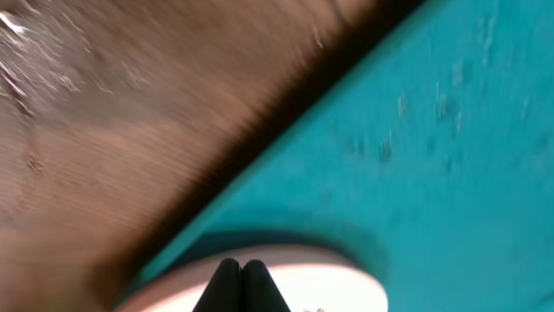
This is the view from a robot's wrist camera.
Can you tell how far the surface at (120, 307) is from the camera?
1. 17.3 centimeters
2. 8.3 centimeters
1
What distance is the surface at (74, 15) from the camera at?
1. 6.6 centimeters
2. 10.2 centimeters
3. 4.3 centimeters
2
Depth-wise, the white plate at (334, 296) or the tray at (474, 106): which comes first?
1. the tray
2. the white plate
1
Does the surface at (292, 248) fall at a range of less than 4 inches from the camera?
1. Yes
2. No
2
